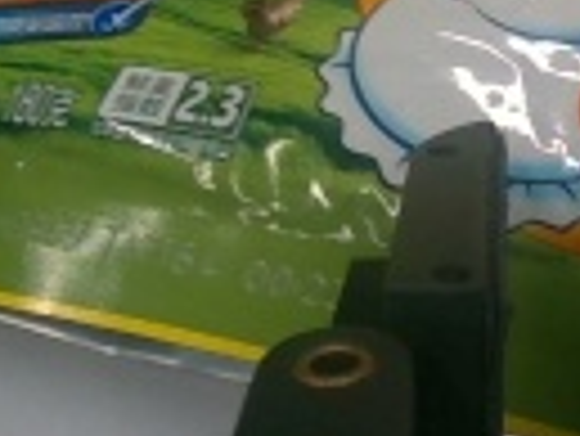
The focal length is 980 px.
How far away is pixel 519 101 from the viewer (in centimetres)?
11.4

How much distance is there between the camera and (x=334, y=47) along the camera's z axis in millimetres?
121

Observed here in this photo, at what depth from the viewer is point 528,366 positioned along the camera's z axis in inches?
4.10

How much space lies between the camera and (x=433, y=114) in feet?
0.376

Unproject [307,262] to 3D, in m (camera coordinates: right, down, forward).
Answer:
(0.003, 0.005, 0.111)

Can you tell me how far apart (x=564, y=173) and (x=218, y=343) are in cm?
4.3

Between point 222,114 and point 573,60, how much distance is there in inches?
1.68

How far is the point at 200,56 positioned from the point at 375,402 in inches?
2.77

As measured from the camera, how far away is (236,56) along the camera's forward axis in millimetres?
123

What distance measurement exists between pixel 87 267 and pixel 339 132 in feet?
0.104

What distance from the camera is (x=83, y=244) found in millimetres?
118

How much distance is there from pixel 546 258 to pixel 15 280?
0.060 meters

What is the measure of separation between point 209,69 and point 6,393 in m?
0.049

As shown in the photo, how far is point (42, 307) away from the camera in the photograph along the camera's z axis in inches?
4.63

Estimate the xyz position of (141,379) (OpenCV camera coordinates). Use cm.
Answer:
(-1.8, 2.0, 13.3)

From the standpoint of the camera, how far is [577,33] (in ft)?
0.381

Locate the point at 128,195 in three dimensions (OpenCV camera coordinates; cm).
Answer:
(-1.8, -0.3, 11.8)

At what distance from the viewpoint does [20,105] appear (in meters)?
0.128
